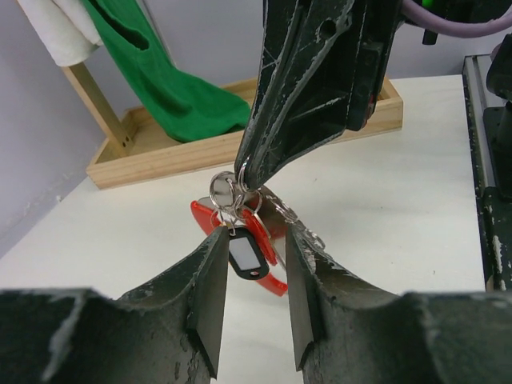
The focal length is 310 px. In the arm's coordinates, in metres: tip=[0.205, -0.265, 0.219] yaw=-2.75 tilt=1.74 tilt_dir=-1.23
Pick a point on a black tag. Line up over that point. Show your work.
Black tag: pixel (248, 262)
Going straight down, the gripper lands at: (320, 380)
Gap right in the image ≈ -0.012 m
Gap up in the image ≈ 0.005 m
Image right, in the arm's axes = (cos(yaw), sin(yaw)) = (cos(-2.75), sin(-2.75)) = (-0.924, -0.382)
Image up, in the arm's axes = (-sin(yaw), cos(yaw)) = (0.382, -0.924)
Move = gap right * image right + gap up * image up = -0.012 * (-0.924, -0.382) + 0.005 * (0.382, -0.924) = (0.013, 0.000) m
Target = tip + move = (0.205, -0.265) + (0.013, 0.000) = (0.218, -0.265) m
Length of the move = sqrt(0.013^2 + 0.000^2) = 0.013 m
Lined up before the move (within 0.02 m)? 0.013 < 0.02, so yes
